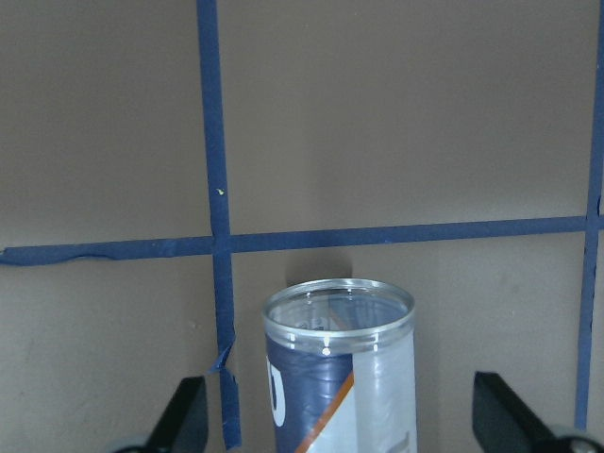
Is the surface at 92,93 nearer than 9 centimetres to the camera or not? no
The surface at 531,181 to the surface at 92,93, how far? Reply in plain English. About 25.0 centimetres apart.
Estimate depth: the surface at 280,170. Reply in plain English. The camera is 23.5 centimetres from the surface at 280,170.
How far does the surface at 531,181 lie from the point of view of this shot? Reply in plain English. Looks like 26.5 centimetres.
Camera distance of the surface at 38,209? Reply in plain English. Somewhere near 21.5 centimetres.
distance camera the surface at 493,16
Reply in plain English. It's about 24.6 centimetres away.
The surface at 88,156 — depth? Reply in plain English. Estimated at 21.5 centimetres.
